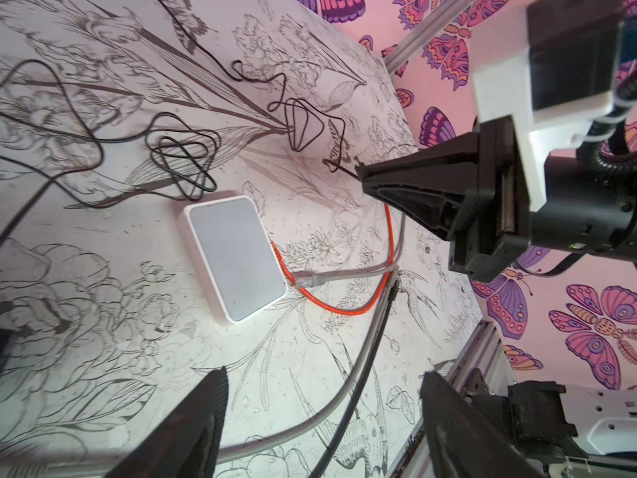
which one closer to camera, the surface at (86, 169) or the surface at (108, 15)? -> the surface at (86, 169)
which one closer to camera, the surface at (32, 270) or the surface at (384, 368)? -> the surface at (32, 270)
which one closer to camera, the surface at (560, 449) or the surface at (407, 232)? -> the surface at (560, 449)
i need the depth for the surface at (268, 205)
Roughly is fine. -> 31cm
